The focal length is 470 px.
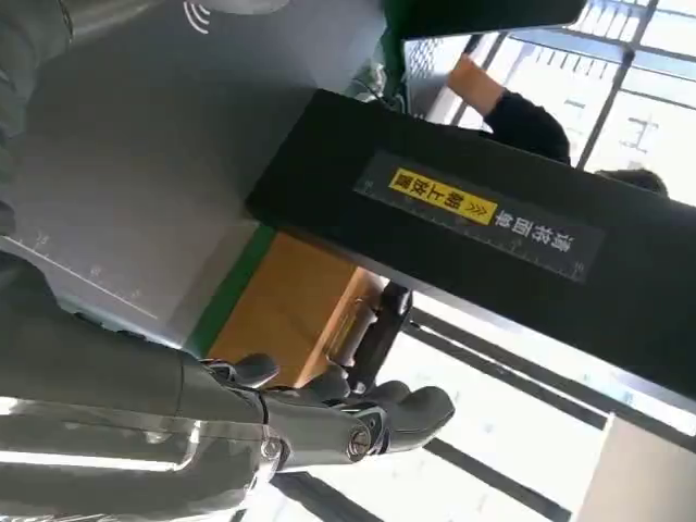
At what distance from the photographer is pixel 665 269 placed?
36.3 centimetres

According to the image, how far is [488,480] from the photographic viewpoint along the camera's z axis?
2773 millimetres

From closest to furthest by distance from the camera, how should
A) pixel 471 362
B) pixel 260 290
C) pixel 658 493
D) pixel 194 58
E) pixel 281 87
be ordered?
pixel 194 58, pixel 281 87, pixel 260 290, pixel 658 493, pixel 471 362

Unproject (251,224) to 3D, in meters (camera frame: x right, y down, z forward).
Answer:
(-0.101, -0.038, 0.487)

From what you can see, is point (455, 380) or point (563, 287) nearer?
point (563, 287)

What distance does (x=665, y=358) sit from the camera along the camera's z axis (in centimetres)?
34.0

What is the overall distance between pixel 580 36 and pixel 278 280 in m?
4.141

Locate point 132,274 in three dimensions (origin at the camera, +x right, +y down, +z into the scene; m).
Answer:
(-0.168, 0.011, 0.358)

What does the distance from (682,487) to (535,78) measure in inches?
121.61

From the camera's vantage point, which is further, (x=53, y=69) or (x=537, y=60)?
(x=537, y=60)

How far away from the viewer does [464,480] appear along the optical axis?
2818 millimetres

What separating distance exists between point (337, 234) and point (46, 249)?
228 mm

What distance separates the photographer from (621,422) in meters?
2.443

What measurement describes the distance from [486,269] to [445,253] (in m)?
0.036

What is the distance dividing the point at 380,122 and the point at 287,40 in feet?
0.372

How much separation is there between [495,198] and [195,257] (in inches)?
10.66

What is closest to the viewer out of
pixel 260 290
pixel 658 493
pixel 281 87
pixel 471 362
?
pixel 281 87

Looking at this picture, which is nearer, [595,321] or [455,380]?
[595,321]

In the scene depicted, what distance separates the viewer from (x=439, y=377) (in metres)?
3.110

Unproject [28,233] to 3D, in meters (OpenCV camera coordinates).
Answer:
(-0.187, -0.016, 0.267)

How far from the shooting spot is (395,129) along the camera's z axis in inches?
17.87

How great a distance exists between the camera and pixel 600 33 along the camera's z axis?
3.754 meters

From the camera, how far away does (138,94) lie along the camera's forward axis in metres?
0.298
